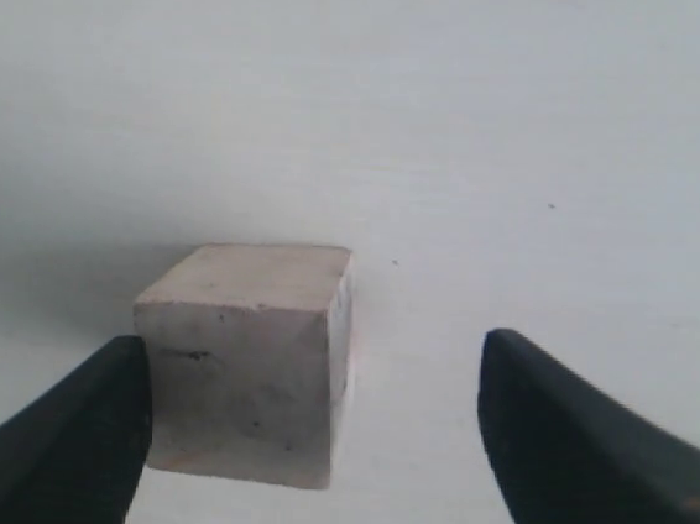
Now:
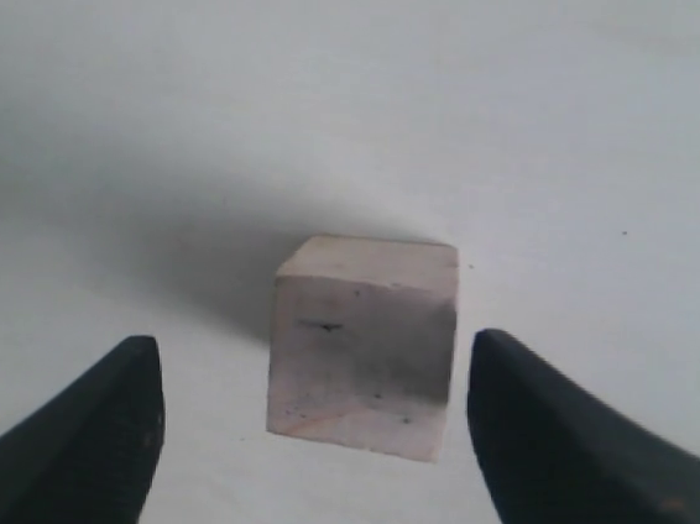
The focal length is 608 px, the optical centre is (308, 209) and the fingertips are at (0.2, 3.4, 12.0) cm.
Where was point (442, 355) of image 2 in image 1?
[317, 378]
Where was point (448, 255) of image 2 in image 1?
[337, 260]
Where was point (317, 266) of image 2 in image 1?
[185, 287]
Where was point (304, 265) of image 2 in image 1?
[171, 287]
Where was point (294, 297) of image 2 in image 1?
[156, 325]
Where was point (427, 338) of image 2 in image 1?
[299, 360]
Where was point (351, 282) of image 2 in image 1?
[214, 306]
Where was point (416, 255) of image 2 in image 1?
[302, 263]
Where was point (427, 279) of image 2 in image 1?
[302, 295]
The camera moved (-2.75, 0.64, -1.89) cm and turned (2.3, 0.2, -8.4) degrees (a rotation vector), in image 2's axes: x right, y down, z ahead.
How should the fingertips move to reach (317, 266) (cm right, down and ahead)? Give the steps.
Same point in image 1: (185, 287)
Lens distortion: small
With the camera's turn undone = (185, 287) rotated by (-2.3, -0.2, 8.4) degrees = (170, 293)
Disparity in x = 170 - 317 = -147 px
Pixels from centre = 170 - 308 = -138 px
Depth = (focal length * move right - pixels from centre * move ahead) / disparity = (608 * (-2.75) - (-138) * (-1.89)) / (-147) = (-1672 - 260.82) / (-147) = -1932.82 / (-147) = 13.1 cm
Right of the camera = (x - centre x) * depth / focal length = (317 - 308) * 13.1 / 608 = 0.2 cm
Down from the camera = (y - centre y) * depth / focal length = (266 - 209) * 13.1 / 608 = 1.2 cm
From the fingertips = (right, down, depth) - fingertips = (0.2, 1.2, 13.1) - (0.2, 3.4, 12.0) = (0.0, -2.2, 1.1) cm
Would the fingertips close on that exact spot? no
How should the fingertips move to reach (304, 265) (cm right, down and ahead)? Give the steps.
Same point in image 1: (171, 287)
Lens distortion: small
With the camera's turn undone = (171, 287) rotated by (-2.3, -0.2, 8.4) degrees = (156, 291)
Disparity in x = 156 - 304 = -148 px
Pixels from centre = 156 - 308 = -152 px
Depth = (focal length * move right - pixels from centre * move ahead) / disparity = (608 * (-2.75) - (-152) * (-1.89)) / (-148) = (-1672 - 287.28) / (-148) = -1959.28 / (-148) = 13.2 cm
Right of the camera = (x - centre x) * depth / focal length = (304 - 308) * 13.2 / 608 = -0.1 cm
Down from the camera = (y - centre y) * depth / focal length = (265 - 209) * 13.2 / 608 = 1.2 cm
From the fingertips = (right, down, depth) - fingertips = (-0.1, 1.2, 13.2) - (0.2, 3.4, 12.0) = (-0.3, -2.2, 1.2) cm
Would the fingertips close on that exact spot? no
